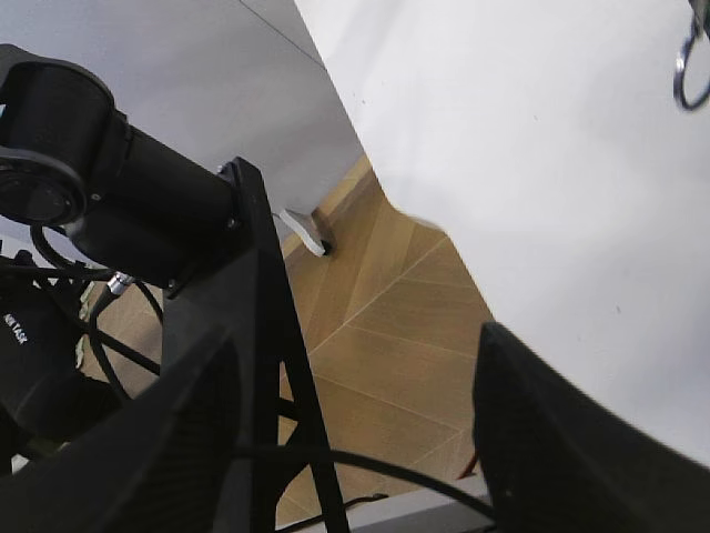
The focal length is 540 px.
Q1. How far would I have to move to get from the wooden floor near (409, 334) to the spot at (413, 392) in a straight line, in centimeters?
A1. 14.6

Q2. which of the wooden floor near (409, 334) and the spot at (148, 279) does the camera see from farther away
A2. wooden floor near (409, 334)

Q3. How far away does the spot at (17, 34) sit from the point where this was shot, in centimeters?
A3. 112.2

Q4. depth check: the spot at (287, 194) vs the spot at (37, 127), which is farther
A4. spot at (287, 194)

